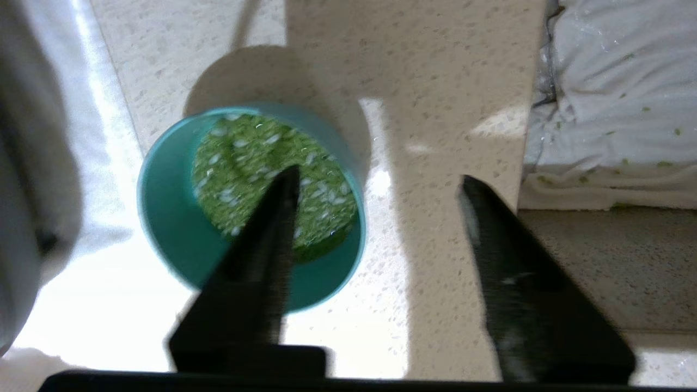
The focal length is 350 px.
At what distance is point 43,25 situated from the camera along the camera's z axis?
0.645 feet

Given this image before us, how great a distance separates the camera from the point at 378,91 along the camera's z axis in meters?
0.198

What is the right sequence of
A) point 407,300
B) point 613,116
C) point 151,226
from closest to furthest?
point 151,226
point 407,300
point 613,116

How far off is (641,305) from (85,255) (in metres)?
0.439

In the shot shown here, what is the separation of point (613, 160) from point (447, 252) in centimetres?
26.2

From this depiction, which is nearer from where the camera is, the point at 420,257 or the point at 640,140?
the point at 420,257

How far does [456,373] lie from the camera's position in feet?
0.898

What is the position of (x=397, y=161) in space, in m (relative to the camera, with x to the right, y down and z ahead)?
(0.029, -0.022, 0.215)

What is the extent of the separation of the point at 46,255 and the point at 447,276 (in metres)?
0.294

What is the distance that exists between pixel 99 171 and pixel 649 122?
48.5 cm

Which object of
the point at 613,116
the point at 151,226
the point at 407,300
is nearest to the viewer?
the point at 151,226

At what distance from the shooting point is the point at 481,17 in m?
0.181

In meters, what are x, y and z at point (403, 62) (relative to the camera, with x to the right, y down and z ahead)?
(0.030, -0.073, 0.192)

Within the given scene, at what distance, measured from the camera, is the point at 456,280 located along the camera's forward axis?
0.245 m

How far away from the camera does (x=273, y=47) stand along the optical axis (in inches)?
7.55

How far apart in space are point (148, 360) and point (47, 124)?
0.196 metres

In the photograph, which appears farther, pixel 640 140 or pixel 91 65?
pixel 640 140

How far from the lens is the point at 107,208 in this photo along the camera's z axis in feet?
0.799

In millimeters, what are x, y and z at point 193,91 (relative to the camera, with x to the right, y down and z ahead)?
(-93, -62, 206)

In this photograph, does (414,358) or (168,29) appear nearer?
(168,29)

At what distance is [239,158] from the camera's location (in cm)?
21.4

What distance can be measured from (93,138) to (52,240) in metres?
0.091

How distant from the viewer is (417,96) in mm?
199
